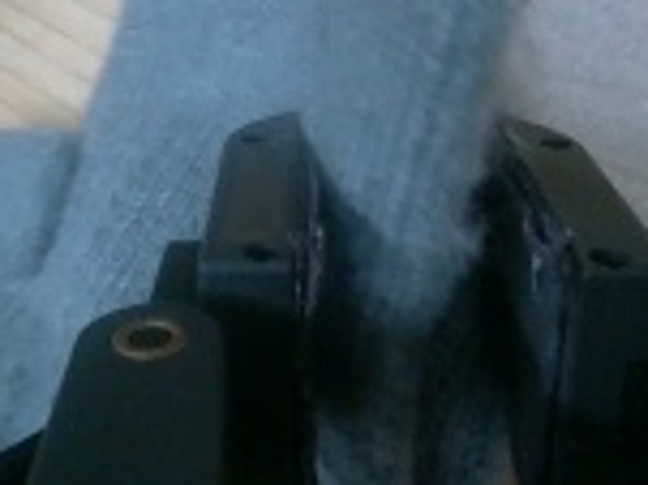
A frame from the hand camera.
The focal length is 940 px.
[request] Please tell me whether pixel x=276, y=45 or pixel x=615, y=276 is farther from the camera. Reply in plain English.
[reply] Between pixel x=276, y=45 and pixel x=615, y=276, the greater distance from the camera belongs to pixel x=276, y=45.
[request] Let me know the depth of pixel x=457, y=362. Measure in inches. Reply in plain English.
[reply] As far as I can tell, pixel x=457, y=362 is 3.7 inches from the camera.
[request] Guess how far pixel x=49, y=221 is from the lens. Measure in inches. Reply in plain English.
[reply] Measured from the camera, pixel x=49, y=221 is 5.7 inches away.
